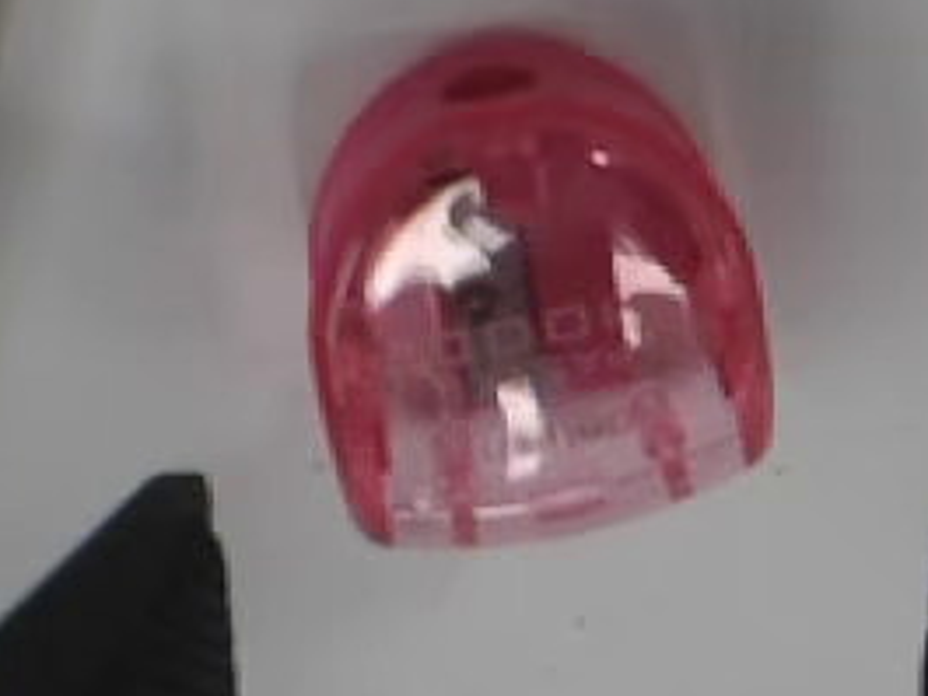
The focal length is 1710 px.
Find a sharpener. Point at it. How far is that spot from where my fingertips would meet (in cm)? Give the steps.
Where the fingertips would meet: at (575, 516), depth: about 12.1 cm
Sharpener: at (544, 295), depth: about 13.5 cm
Forward = object depth - fingertip depth = 13.5 - 12.1 = 1.4 cm
Right of the fingertips: about -0.3 cm
Down from the fingertips: about -1.5 cm
Total distance = sqrt(forward^2 + right^2 + down^2) = sqrt(1.4^2 + (-0.3)^2 + (-1.5)^2) = 2.1 cm
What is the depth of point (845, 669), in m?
0.170
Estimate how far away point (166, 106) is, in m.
0.142
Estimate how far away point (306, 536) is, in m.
0.157
